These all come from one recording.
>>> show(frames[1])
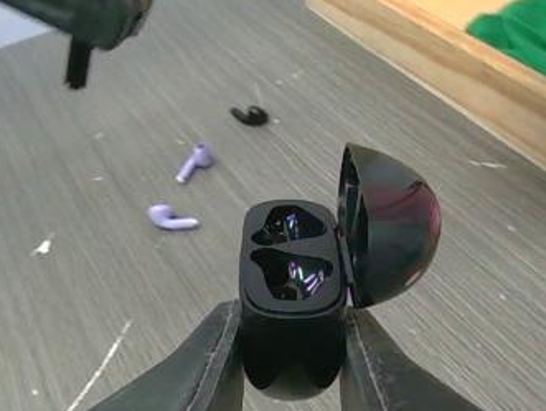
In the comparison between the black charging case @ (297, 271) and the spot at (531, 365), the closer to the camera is the black charging case @ (297, 271).
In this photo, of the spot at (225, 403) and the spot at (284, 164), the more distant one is the spot at (284, 164).
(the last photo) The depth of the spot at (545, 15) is 51.9 cm.
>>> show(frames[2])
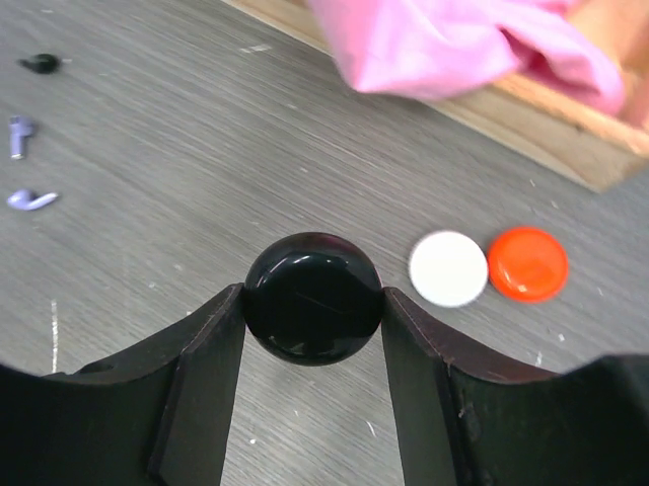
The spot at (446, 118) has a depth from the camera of 29.5 cm.
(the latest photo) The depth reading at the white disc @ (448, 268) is 25.5 cm.
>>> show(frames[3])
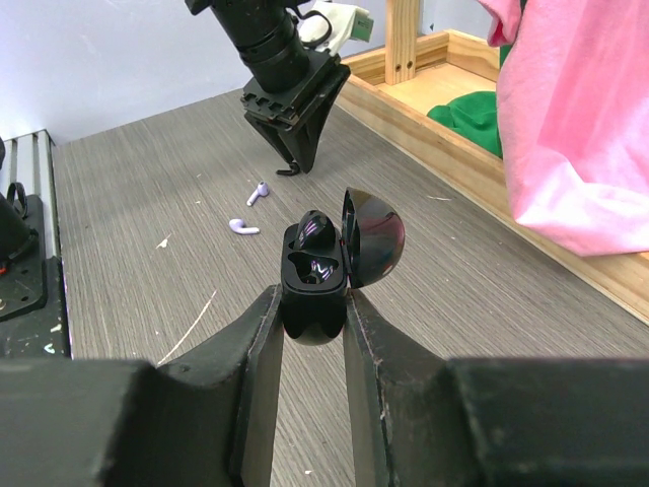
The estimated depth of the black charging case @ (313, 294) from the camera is 11.4 cm.
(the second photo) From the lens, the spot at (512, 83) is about 24.0 cm away.
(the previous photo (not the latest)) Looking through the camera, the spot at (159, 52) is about 32.4 cm away.
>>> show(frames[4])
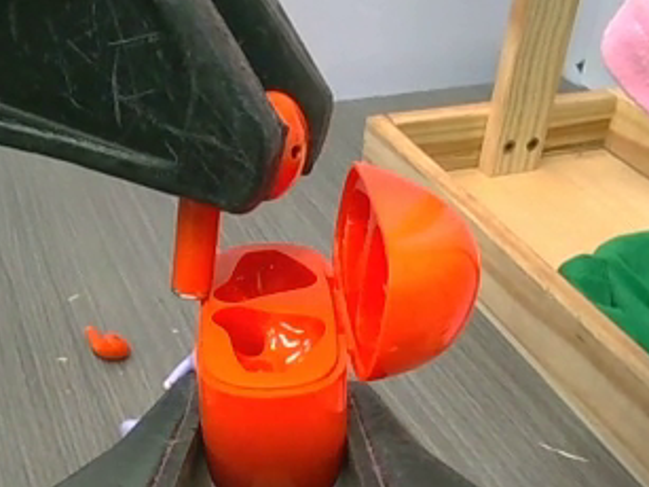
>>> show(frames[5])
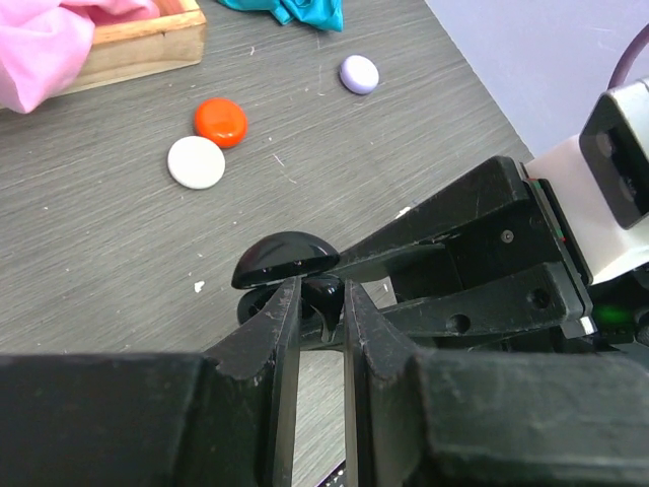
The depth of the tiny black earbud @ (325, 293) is 14.4 cm.
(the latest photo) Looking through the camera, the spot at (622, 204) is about 14.5 cm away.
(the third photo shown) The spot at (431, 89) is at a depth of 59.7 cm.
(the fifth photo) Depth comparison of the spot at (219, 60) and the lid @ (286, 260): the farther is the spot at (219, 60).
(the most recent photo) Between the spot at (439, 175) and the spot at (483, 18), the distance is 28.8 cm.
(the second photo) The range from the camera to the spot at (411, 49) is 22.6 cm.
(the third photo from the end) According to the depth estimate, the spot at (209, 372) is 7.1 cm from the camera.
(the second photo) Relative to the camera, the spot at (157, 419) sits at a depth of 7.1 cm.
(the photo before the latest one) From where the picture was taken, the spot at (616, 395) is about 41.1 cm away.
